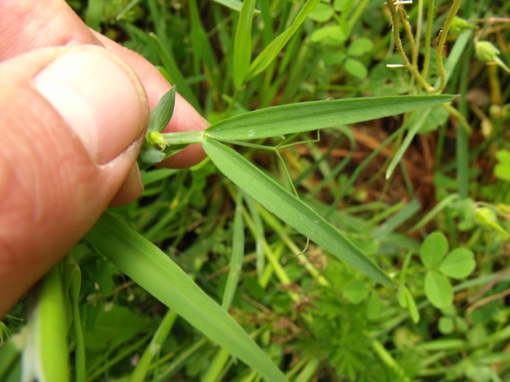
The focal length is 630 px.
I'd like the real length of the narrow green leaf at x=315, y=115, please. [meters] 0.041 m.
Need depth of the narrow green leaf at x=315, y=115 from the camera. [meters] 0.104 m.
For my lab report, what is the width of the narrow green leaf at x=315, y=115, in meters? 0.005 m.
